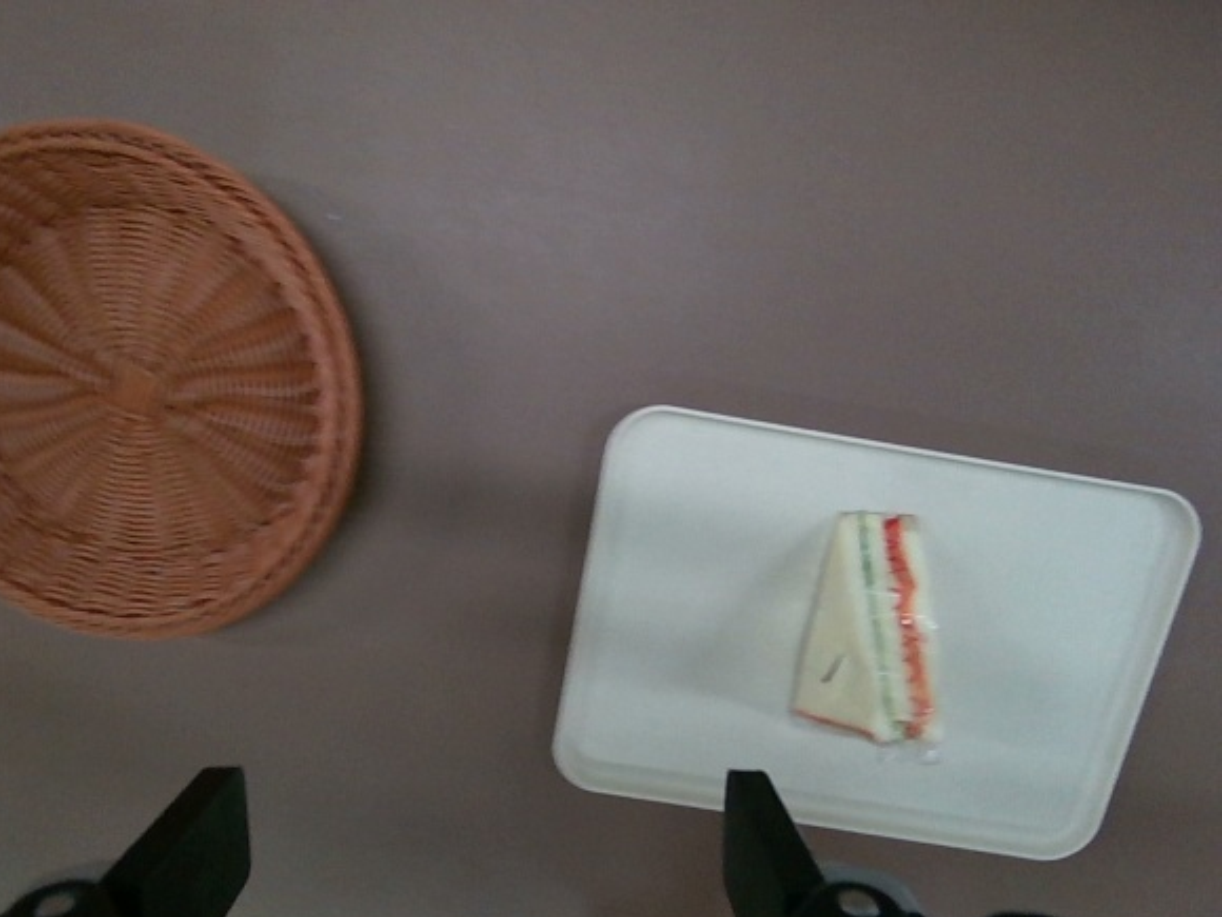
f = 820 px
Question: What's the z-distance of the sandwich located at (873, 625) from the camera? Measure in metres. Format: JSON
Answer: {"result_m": 0.482}

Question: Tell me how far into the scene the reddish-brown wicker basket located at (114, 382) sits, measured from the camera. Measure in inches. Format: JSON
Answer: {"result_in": 19.8}

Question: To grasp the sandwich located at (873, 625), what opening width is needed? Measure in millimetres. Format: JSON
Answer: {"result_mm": 79}

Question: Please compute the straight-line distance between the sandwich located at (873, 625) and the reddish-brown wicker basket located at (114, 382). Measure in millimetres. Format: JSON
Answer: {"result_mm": 484}

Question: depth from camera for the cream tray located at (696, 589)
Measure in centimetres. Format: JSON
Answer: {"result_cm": 53.3}

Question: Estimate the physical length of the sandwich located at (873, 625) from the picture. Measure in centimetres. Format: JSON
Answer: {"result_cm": 14.0}

